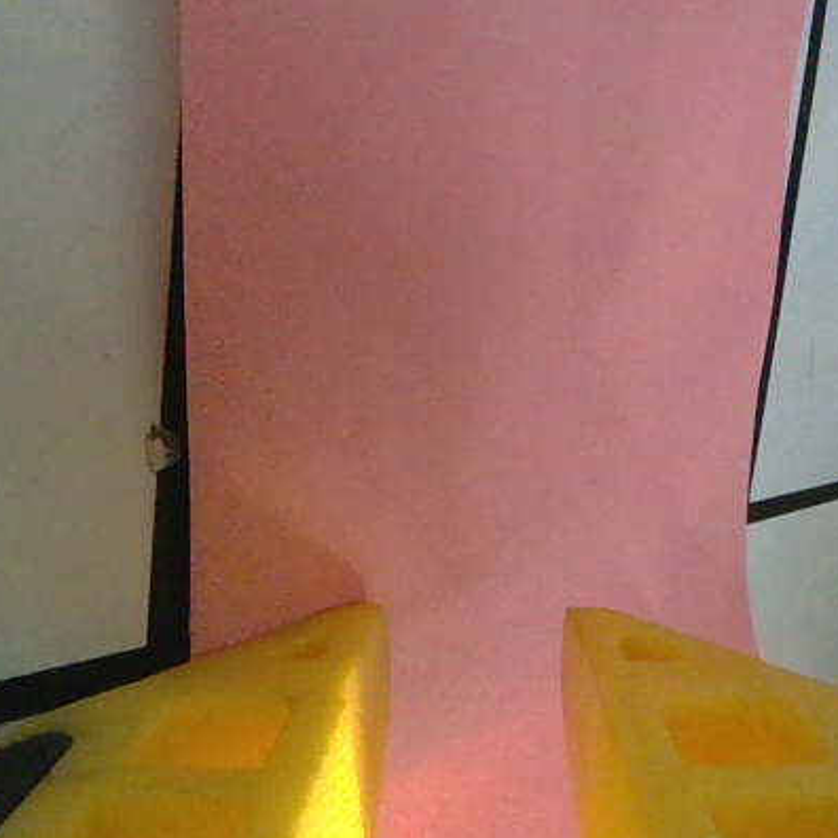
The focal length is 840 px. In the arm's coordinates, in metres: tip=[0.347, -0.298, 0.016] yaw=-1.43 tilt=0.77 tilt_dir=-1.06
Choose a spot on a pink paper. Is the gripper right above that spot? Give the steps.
Pink paper: pixel (492, 60)
Spot straight below the gripper: (428, 620)
Offset right in the image ≈ 0.009 m
Offset up in the image ≈ 0.064 m
Image right, in the arm's axes = (cos(yaw), sin(yaw)) = (cos(-1.43), sin(-1.43)) = (0.140, -0.990)
Image up, in the arm's axes = (-sin(yaw), cos(yaw)) = (0.990, 0.140)
Move = offset right × image right + offset up × image up = 0.009 × (0.140, -0.990) + 0.064 × (0.990, 0.140) = (0.065, 0.000) m
Target = tip + move = (0.347, -0.298) + (0.065, 0.000) = (0.412, -0.298) m
Distance to move = √(0.065² + 0.000²) = 0.065 m
Lined up (within 0.02 m)? 0.065 ≥ 0.02, so no
